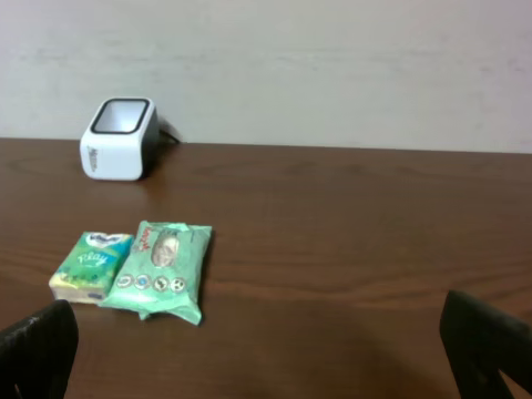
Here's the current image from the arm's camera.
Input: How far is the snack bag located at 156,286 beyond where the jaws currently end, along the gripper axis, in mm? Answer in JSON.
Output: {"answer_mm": 165}
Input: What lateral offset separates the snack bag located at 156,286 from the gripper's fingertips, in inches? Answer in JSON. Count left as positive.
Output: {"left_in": 3.1}
